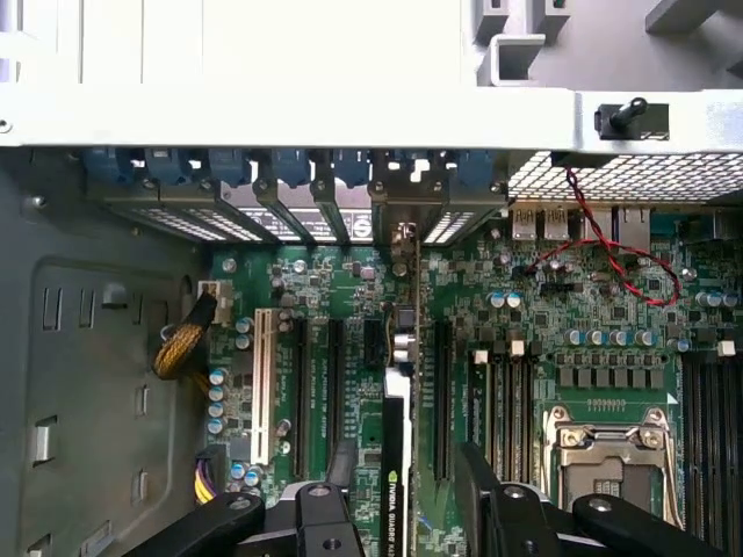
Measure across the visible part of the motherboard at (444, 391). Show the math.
True size ≈ 28.5 cm
Edge pixels: (208, 405), (705, 376)
Size in pixels = sqrt((705 - 208)^2 + (405 - 376)^2) = 498 px
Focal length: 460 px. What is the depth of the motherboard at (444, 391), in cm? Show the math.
Depth = focal length * true size / size in pixels = 460 * 28.5 / 498 = 26.3 cm
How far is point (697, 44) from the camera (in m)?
0.286
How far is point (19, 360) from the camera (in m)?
0.135
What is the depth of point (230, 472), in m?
0.256
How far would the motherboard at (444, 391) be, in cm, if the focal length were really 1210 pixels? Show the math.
Depth = focal length * true size / size in pixels = 1210 * 28.5 / 498 = 69.2 cm
